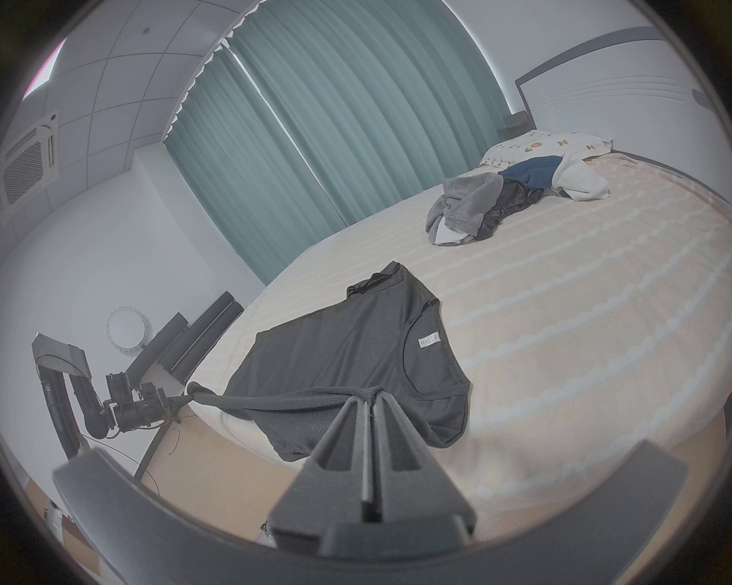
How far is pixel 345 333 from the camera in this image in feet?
1.33

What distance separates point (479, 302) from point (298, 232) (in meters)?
2.08

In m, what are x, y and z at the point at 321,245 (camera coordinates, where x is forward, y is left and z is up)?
(1.466, 0.336, 0.362)

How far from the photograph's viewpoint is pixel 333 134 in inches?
53.64

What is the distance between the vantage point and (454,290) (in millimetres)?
343

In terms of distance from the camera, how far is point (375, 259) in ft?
2.15

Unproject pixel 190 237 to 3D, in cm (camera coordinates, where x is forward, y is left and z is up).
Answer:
(188.1, 213.2, 67.4)

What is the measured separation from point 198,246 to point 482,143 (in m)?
3.14

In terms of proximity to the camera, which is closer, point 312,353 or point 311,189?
point 312,353

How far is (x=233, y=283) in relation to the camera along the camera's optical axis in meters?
2.34

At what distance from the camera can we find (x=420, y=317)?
1.103 ft

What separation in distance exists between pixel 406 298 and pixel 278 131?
78.75 inches

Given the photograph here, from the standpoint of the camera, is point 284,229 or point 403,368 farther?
point 284,229

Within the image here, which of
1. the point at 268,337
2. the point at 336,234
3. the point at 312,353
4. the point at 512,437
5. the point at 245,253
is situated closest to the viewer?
the point at 512,437

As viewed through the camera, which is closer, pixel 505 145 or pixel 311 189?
pixel 505 145

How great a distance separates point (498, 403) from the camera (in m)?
0.17

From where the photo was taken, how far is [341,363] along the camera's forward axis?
33.9cm

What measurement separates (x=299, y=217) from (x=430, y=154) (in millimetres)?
1380

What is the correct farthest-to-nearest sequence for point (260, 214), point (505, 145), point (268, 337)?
point (260, 214) > point (505, 145) > point (268, 337)

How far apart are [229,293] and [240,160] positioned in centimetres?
159.3

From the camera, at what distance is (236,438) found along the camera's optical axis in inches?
14.14

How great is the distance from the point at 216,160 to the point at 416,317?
269.6 centimetres

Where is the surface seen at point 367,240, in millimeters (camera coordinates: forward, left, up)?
(902, -9, 245)
